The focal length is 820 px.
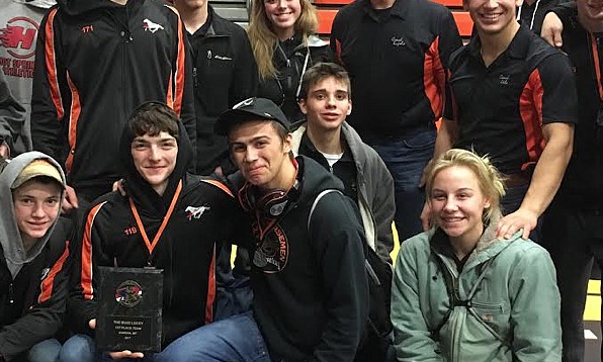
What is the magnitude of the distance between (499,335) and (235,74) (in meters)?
1.65

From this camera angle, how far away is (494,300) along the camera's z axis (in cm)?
262

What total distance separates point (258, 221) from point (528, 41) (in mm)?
1156

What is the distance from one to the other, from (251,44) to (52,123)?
3.48 feet

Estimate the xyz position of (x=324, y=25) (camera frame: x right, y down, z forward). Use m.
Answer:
(0.25, -1.75, 9.25)

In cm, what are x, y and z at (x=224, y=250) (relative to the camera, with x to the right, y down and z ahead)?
(-30, 27, 317)

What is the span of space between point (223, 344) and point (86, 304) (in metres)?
0.49

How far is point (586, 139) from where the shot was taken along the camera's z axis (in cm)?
300

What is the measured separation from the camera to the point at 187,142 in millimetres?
2915

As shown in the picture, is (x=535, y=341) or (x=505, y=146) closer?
(x=535, y=341)

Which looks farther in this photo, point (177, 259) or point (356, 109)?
point (356, 109)

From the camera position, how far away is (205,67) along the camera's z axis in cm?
357

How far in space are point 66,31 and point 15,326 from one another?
1.09 meters

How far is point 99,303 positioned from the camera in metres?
2.59

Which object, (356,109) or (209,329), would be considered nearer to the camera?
(209,329)

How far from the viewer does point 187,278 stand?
2881 mm

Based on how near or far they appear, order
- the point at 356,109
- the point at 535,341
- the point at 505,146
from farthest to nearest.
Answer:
the point at 356,109
the point at 505,146
the point at 535,341

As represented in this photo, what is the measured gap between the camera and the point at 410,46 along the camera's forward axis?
3474 mm

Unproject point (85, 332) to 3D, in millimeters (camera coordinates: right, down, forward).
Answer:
(-745, 521, 2779)

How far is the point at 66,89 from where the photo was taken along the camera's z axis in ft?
10.0

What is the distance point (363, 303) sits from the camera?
2735 mm

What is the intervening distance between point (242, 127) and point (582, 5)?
1316mm

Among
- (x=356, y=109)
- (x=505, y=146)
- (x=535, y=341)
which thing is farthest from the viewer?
(x=356, y=109)
